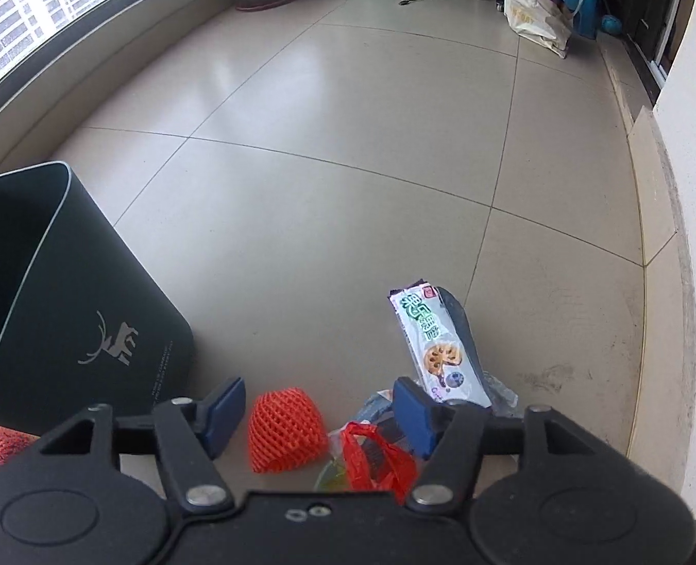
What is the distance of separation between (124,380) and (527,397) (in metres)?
0.424

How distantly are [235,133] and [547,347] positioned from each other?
24.83 inches

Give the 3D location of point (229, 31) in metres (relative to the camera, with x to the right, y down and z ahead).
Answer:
(-0.356, -0.796, 1.001)

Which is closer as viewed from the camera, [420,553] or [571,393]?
[420,553]

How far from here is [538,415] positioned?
85mm

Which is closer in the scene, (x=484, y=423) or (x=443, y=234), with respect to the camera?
(x=484, y=423)

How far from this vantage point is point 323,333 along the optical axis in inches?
17.91

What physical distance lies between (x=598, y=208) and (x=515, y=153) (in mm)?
170

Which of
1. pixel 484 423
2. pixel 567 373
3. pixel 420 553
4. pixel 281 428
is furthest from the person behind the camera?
pixel 567 373

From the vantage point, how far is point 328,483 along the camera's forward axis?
0.351 metres

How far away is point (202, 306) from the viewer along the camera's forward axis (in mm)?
485

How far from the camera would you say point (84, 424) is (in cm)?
7.4

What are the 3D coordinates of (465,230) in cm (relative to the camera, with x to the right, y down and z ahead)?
(16.2, -7.2, 52.1)

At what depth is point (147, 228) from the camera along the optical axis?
57.2cm

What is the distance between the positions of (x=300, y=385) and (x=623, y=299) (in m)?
0.452

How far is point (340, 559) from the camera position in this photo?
0.043 metres

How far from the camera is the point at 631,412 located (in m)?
0.370

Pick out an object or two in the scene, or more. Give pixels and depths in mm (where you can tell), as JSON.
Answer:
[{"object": "tiled floor", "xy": [330, 177], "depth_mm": 591}, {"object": "white cookie wrapper", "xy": [438, 347], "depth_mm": 366}, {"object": "shopping bag", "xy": [534, 17], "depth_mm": 779}, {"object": "crumpled red plastic bag", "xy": [372, 460]}, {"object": "orange foam net", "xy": [286, 430]}]
